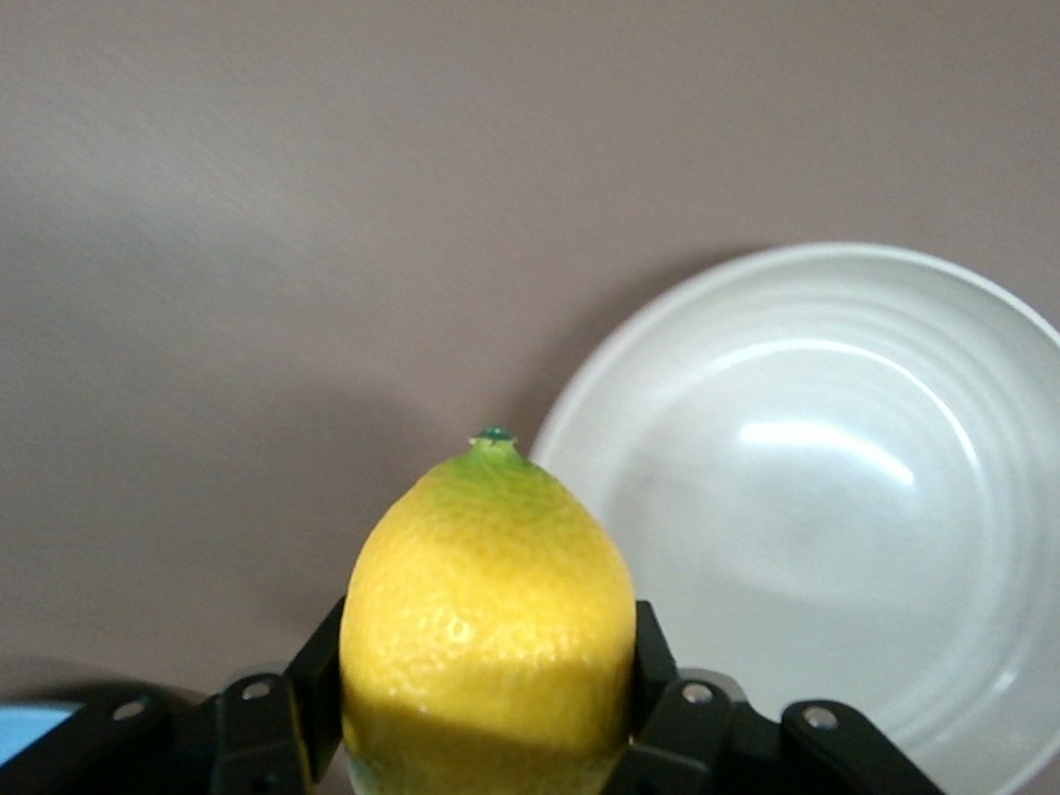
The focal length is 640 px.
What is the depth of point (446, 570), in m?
0.12
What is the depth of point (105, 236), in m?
0.20
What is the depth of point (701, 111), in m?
0.21
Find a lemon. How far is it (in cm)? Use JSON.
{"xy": [487, 633], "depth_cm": 10.9}
